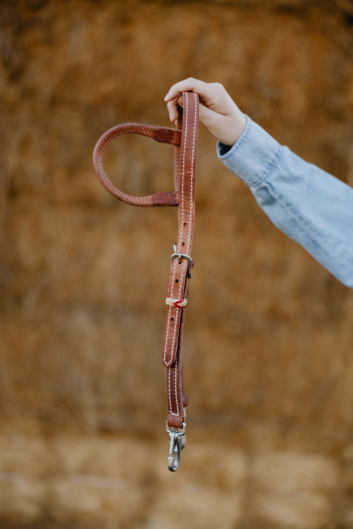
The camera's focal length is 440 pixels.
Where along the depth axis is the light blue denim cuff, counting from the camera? 0.574 m
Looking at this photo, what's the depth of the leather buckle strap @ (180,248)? 0.533 m
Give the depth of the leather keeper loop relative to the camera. 0.583 m
